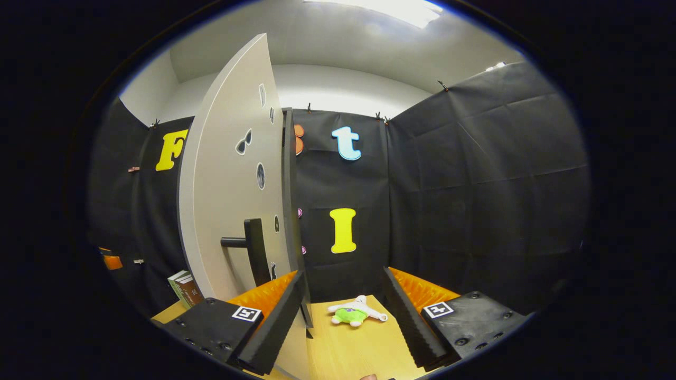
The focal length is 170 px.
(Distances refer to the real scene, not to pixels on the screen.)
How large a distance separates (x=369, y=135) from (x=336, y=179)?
0.45m

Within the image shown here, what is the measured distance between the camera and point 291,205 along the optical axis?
1.410ft

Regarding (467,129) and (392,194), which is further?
(392,194)

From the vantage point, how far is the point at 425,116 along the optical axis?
811 mm

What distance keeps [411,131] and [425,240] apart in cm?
76.9

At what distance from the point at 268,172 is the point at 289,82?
1250 millimetres

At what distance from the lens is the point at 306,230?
0.93 m

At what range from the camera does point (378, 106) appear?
133.4 cm

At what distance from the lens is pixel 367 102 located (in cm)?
129.9

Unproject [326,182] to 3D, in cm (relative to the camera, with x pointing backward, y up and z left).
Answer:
(-99.2, 7.6, 7.5)

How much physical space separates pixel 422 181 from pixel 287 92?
1.20 meters

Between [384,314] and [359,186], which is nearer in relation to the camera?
[384,314]

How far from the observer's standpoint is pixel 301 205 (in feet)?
3.07

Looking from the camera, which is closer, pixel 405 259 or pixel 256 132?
pixel 256 132

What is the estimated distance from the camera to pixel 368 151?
1108mm

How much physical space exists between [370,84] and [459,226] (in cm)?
164.1

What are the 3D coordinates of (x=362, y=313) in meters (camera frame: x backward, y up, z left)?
(-0.542, -0.575, -0.101)

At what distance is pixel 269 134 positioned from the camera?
0.32 metres

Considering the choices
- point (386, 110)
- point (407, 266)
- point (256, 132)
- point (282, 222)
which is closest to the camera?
point (256, 132)

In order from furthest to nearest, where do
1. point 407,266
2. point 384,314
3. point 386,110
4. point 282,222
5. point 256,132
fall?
point 386,110, point 407,266, point 384,314, point 282,222, point 256,132

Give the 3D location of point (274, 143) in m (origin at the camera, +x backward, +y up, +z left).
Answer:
(-0.368, 0.137, 0.154)

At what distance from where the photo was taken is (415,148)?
922mm

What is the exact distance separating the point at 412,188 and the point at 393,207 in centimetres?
21.3
